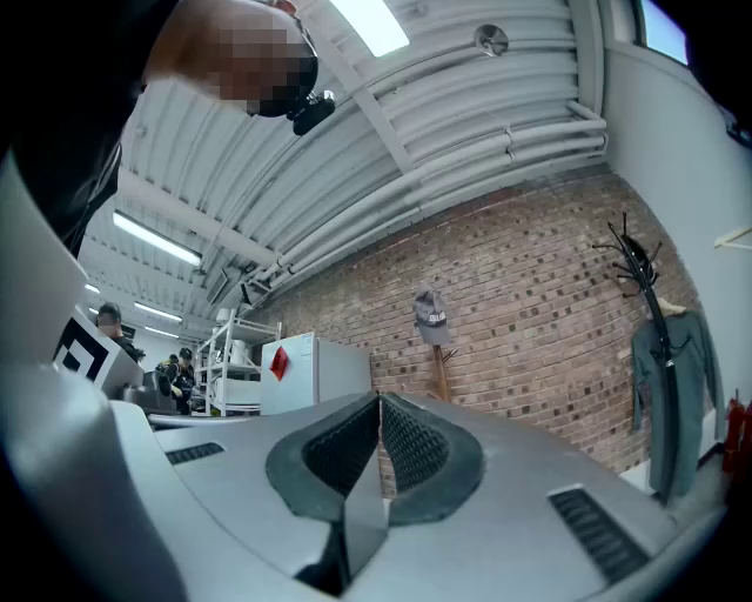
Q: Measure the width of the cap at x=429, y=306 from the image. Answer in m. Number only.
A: 0.123
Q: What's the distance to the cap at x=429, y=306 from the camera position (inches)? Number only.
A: 28.8
